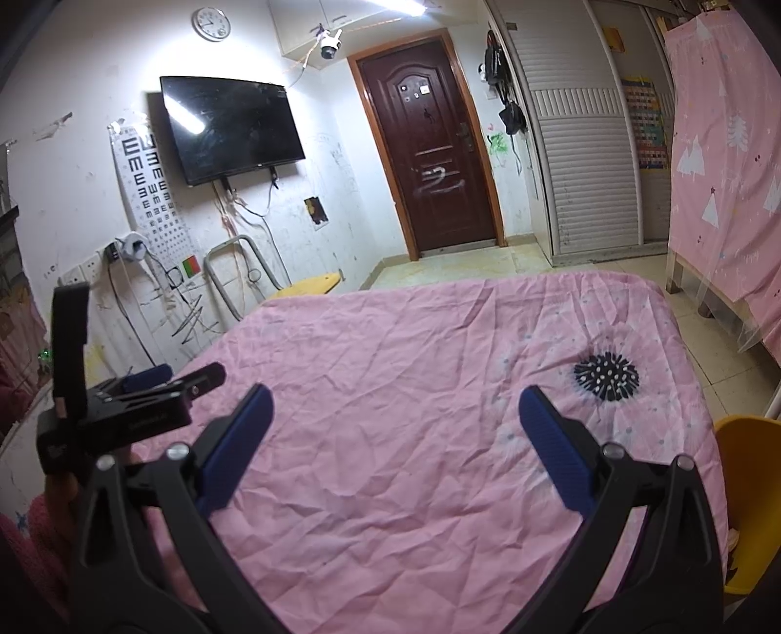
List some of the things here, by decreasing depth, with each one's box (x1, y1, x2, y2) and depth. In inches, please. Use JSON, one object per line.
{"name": "dark red door", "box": [359, 40, 496, 251], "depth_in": 84.8}
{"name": "black bag", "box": [499, 100, 528, 137], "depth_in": 58.8}
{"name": "black bag", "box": [485, 30, 509, 86], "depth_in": 54.3}
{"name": "black flat-screen television", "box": [161, 77, 305, 185], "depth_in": 39.9}
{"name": "pink tablecloth", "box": [135, 272, 727, 634], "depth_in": 6.0}

